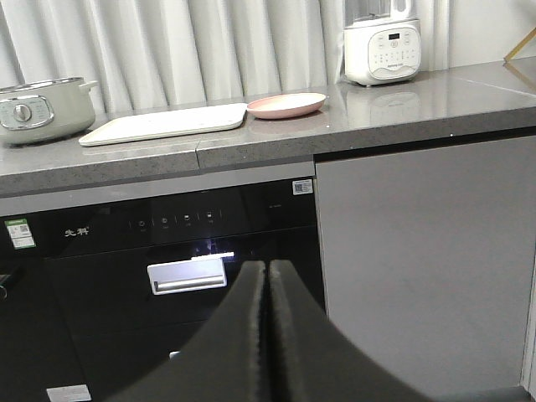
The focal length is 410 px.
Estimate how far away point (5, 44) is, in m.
1.337
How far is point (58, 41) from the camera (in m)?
1.322
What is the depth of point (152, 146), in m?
0.866
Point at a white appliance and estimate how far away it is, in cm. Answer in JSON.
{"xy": [382, 31], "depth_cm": 110.4}
